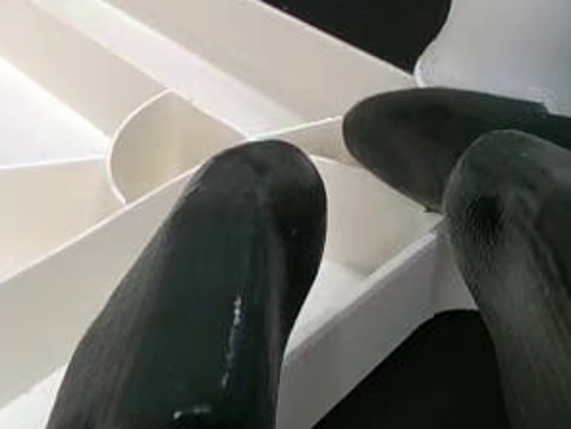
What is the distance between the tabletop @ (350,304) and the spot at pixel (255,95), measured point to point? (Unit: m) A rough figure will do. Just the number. 0.13
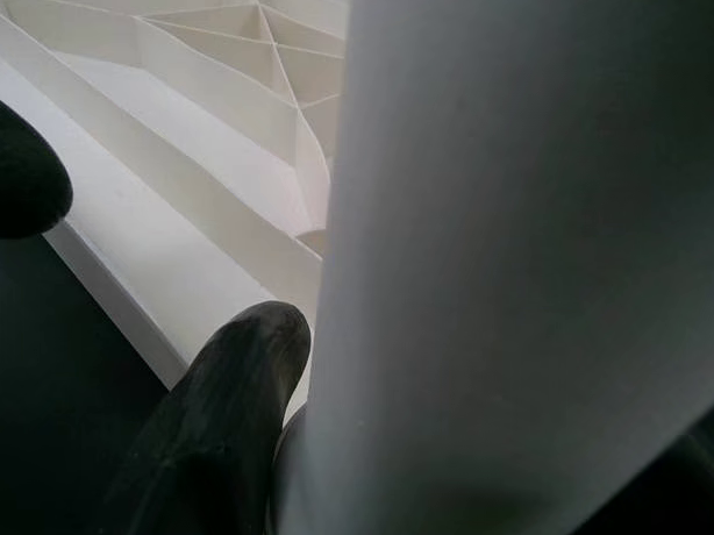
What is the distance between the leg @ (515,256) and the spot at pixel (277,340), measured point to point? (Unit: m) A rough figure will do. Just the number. 0.04
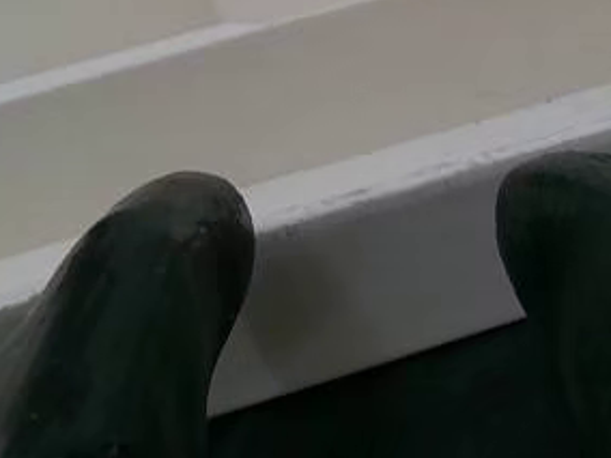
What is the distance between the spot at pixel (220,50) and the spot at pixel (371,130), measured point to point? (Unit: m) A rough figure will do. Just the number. 0.03
